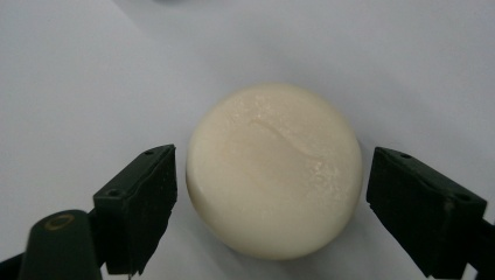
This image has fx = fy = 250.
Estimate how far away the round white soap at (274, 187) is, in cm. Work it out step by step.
Physical size ≈ 6.4 cm
Endpoints: (274, 84), (274, 259)
Size in the image = 259 − 84 = 175 px
Distance from the camera = focal length × physical size ÷ size in the image = 250 × 6.4 ÷ 175 = 9.1 cm
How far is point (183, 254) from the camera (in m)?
0.111
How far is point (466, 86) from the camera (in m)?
0.128
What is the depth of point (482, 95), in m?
0.127
